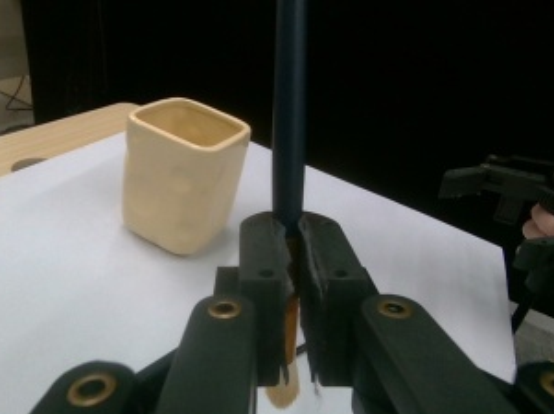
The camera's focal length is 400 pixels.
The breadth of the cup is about 9.5 cm.
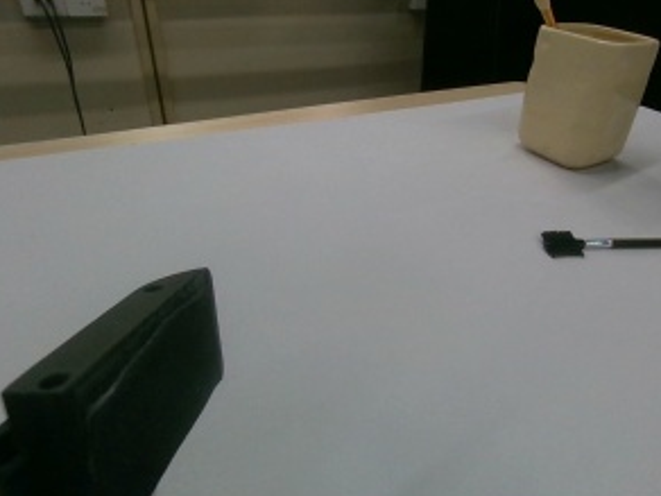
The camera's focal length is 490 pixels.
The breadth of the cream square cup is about 9.7 cm.
